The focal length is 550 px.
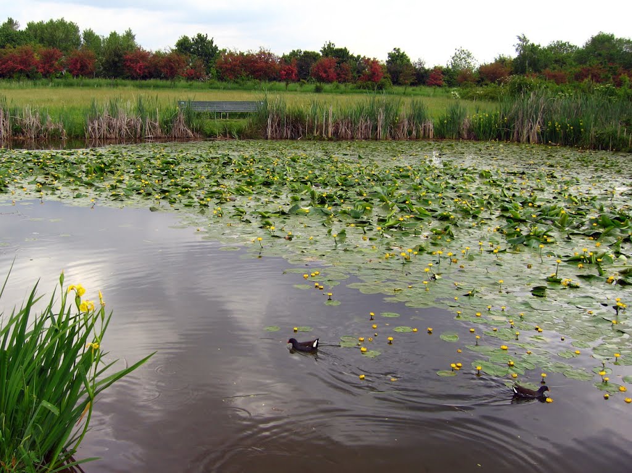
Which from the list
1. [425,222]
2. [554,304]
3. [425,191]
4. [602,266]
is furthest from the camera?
[425,191]

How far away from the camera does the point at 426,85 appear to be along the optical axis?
41.5 m

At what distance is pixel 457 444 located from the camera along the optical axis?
2.93m

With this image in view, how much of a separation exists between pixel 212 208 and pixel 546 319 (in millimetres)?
5194

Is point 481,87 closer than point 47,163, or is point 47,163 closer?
point 47,163

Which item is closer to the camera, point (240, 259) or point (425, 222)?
point (240, 259)

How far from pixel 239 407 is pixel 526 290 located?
2928 mm

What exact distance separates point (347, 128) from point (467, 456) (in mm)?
15669

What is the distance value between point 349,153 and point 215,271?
9.56 meters

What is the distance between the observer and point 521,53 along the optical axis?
153ft

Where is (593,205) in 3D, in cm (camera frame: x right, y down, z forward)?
(407, -46, 812)

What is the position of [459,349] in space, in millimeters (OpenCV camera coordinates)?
(1004, 791, 3879)

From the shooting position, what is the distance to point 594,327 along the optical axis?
4203mm

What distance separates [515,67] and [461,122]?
95.9 ft

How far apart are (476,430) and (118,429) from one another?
6.41ft

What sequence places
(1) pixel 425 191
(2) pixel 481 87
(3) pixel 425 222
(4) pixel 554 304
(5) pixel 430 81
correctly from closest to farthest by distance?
(4) pixel 554 304
(3) pixel 425 222
(1) pixel 425 191
(2) pixel 481 87
(5) pixel 430 81

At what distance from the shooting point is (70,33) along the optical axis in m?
68.6

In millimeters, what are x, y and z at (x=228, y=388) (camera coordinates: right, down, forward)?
(-542, 935, 3414)

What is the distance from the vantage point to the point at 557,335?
13.4ft

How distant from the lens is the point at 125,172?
10.9 m

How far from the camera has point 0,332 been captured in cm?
226

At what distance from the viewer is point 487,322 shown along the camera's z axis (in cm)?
428

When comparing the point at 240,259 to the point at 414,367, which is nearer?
the point at 414,367
